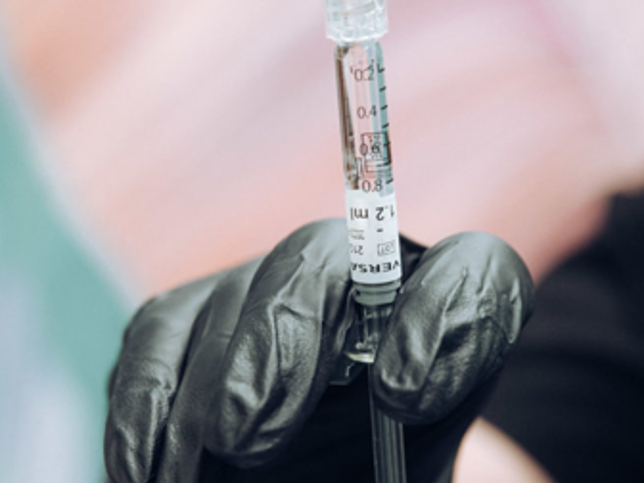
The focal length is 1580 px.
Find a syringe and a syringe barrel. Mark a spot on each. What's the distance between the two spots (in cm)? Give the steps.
Syringe: at (372, 246), depth ≈ 28.3 cm
Syringe barrel: at (368, 171), depth ≈ 28.6 cm
Gap in the image plane ≈ 1.4 cm
Depth gap = 28.6 - 28.3 = 0.3 cm
Total distance = √(gap in the image plane² + depth gap²) = √(1.4² + 0.3²) = 1.4 cm
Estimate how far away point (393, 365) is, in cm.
27.2
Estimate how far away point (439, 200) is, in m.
0.382
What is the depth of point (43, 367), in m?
0.359
